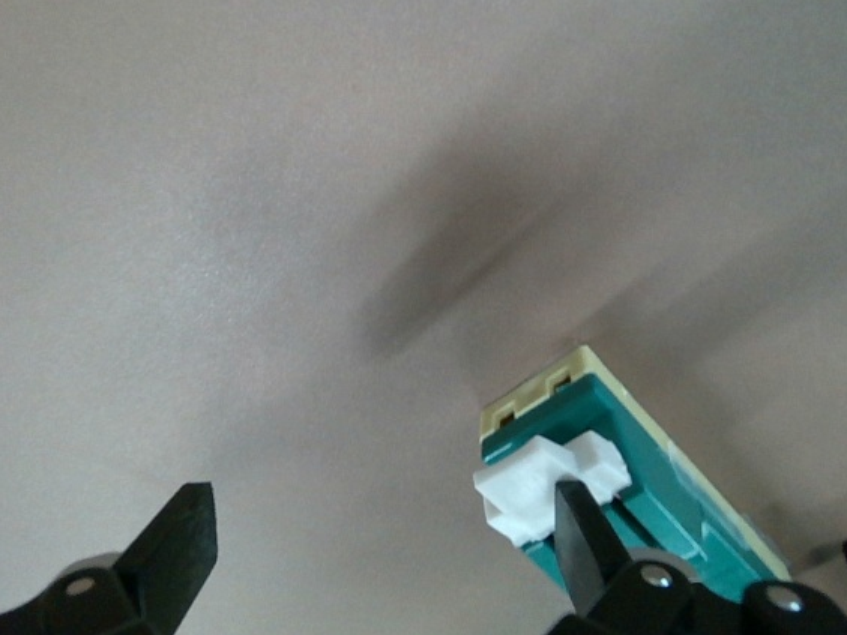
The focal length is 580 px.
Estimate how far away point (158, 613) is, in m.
0.117
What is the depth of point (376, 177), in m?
0.172
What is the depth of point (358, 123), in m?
0.167
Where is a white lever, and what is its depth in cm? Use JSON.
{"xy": [541, 484], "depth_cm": 14.8}
